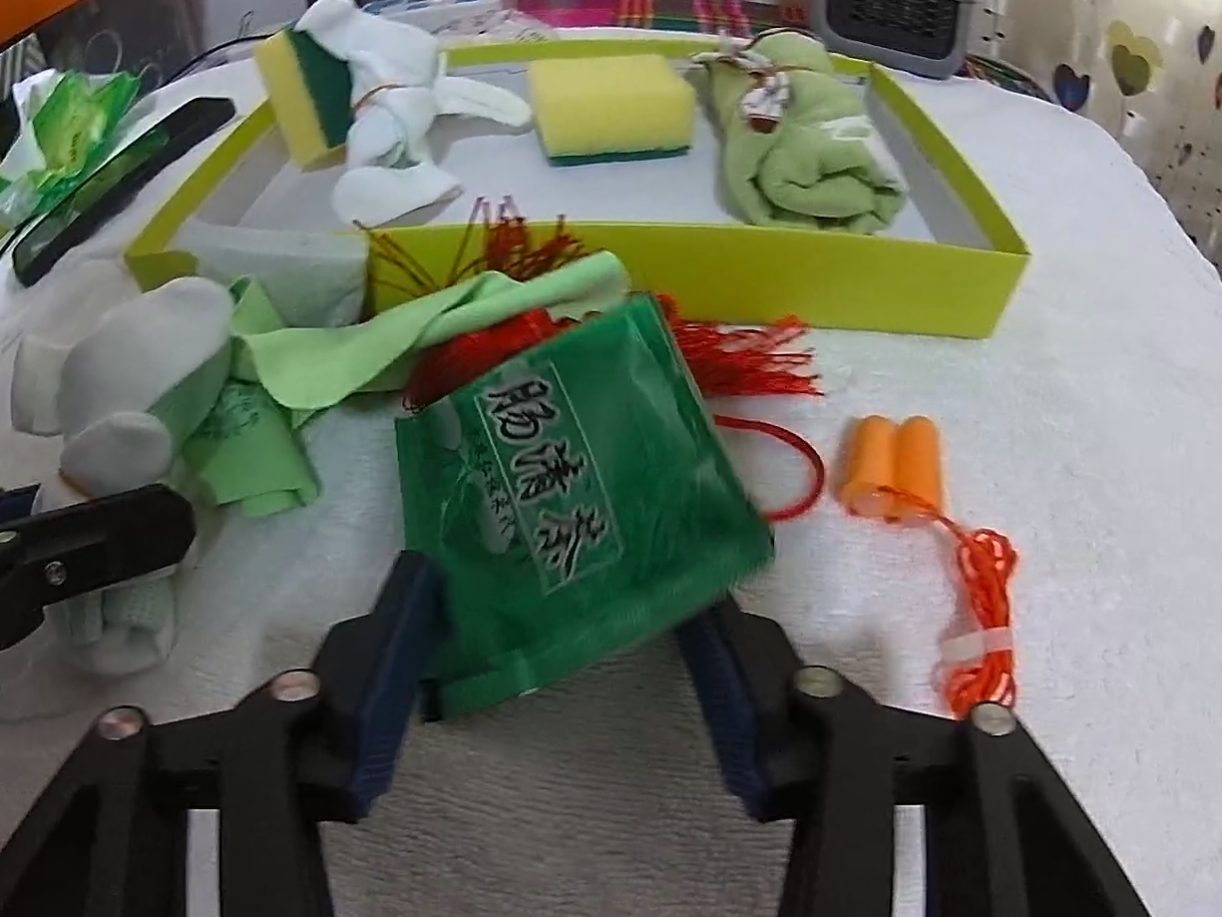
As the frame is displayed, does the green foil packet sit down or up from the lime tray at column 753, row 262?
Down.
Which horizontal direction in the frame leads the rolled green cloth at column 813, row 163 to the green foil packet?
Left.
To head to the green foil packet, should the rolled green cloth at column 813, row 163 move down or up in the image?
Down.
Which horizontal direction in the frame leads the lime tray at column 753, row 262 to the light green cloth at column 394, row 342?
Left.
Does the green foil packet measure narrower than 4.4 centimetres?
No.
Using the rolled green cloth at column 813, row 163 as the baseline, is the green foil packet closer to the camera or farther from it?
Closer.
To put the light green cloth at column 394, row 342 at the rolled green cloth at column 813, row 163, which way in the frame must it move? Answer with up or down.
Up.
